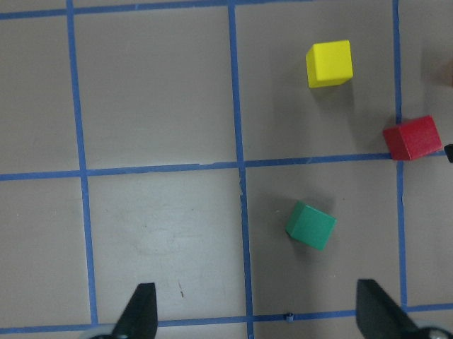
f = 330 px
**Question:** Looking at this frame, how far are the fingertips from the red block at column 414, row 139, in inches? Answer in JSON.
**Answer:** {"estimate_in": 15.2}

